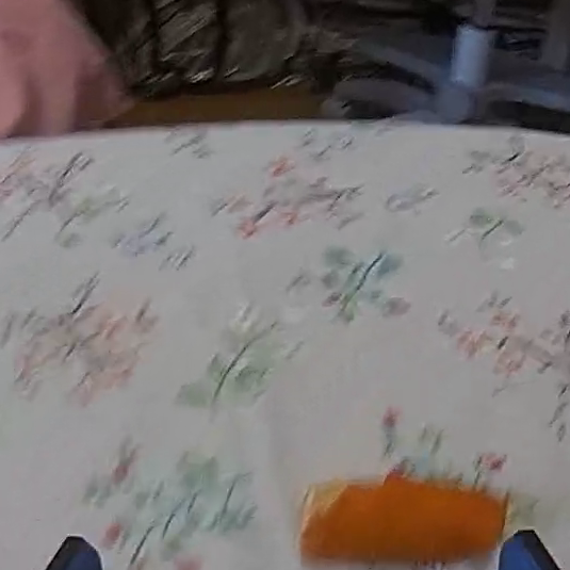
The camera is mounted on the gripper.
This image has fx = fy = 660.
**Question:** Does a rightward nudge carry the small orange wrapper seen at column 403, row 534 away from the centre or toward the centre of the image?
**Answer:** away from the centre

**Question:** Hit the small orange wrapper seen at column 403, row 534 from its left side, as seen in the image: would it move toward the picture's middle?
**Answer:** no

